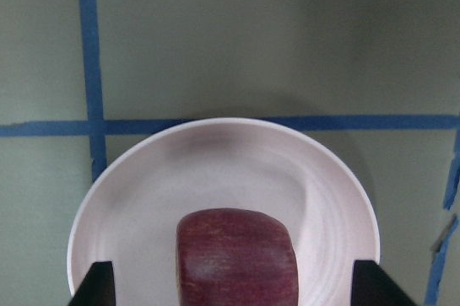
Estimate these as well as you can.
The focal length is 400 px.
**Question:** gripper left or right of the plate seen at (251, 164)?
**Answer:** Left.

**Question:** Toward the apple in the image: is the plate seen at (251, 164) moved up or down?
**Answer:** Down.

